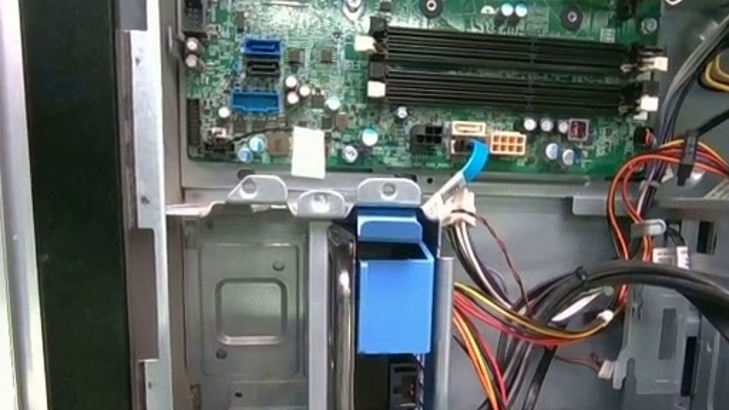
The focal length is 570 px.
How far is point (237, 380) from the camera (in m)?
0.310
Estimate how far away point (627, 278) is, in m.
0.261
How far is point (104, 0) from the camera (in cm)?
11.9
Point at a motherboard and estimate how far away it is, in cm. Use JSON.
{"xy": [403, 51], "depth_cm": 27.6}
